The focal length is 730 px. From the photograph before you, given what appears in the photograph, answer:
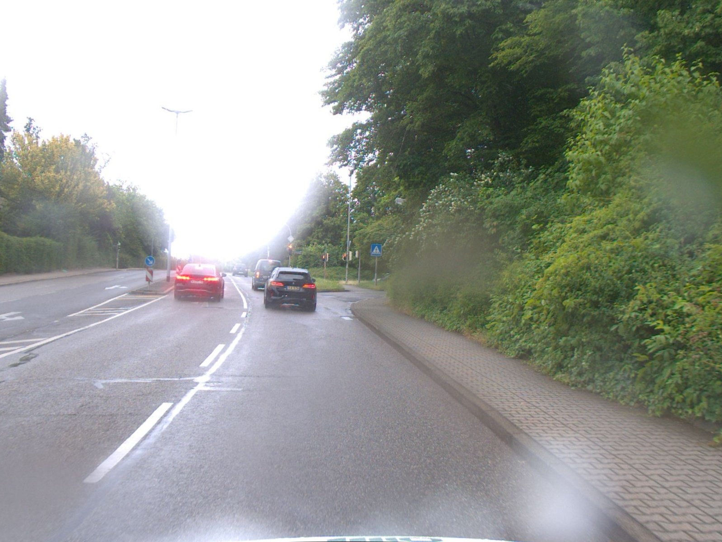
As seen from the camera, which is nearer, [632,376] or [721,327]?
[721,327]

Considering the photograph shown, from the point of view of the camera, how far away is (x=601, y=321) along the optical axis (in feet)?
30.1

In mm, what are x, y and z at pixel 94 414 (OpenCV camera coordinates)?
(-2678, 1381, 7297)

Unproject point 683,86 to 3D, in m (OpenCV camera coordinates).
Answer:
(5.23, -2.85, 11.89)

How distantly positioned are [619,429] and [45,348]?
9979mm

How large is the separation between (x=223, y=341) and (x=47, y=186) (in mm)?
49370

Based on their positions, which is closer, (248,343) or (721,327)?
(721,327)

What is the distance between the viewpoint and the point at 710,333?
6.59m

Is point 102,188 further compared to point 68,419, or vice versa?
point 102,188

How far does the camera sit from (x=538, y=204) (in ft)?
61.5

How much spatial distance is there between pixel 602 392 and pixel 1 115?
62.0 metres

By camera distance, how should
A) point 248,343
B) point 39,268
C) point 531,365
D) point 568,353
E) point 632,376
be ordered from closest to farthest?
point 632,376 < point 568,353 < point 531,365 < point 248,343 < point 39,268

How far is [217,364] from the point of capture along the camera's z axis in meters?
11.4

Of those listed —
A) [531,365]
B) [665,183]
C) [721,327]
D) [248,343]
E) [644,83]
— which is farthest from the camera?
[248,343]

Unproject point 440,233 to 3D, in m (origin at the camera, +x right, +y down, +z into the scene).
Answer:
(2.28, -1.02, 21.05)

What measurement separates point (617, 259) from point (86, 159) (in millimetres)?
59199

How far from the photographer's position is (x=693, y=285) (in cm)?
758

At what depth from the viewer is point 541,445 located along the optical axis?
242 inches

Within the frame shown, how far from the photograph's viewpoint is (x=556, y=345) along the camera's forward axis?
10343 mm

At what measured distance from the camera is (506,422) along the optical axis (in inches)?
271

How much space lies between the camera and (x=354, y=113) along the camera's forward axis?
27663mm

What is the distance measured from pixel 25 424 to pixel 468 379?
538 centimetres

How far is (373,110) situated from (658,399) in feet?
68.2
